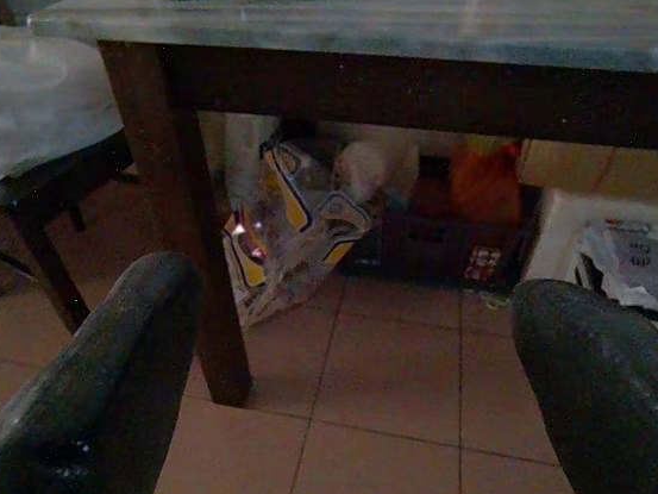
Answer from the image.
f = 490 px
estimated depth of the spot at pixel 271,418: 87.9 cm
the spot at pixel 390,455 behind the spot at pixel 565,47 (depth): 47.7 cm
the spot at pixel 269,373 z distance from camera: 95.0 cm
